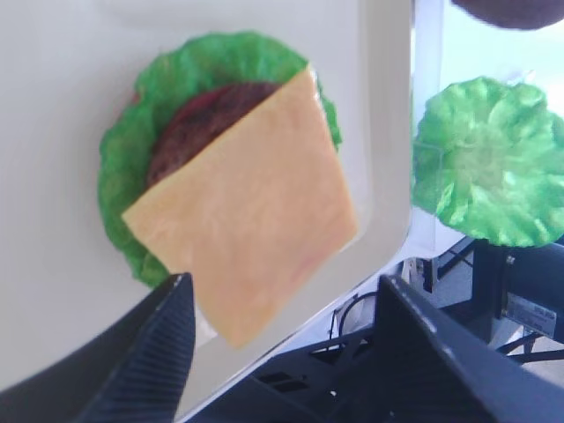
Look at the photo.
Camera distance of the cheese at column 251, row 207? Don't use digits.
Seventeen centimetres.
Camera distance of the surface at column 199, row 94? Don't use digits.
Sixteen centimetres.
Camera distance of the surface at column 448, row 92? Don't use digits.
Twenty-nine centimetres.
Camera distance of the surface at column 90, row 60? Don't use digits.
Sixteen centimetres.
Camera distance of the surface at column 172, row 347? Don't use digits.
Ten centimetres.
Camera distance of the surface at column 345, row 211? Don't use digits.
Twenty centimetres.
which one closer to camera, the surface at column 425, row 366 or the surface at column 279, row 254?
The surface at column 425, row 366.
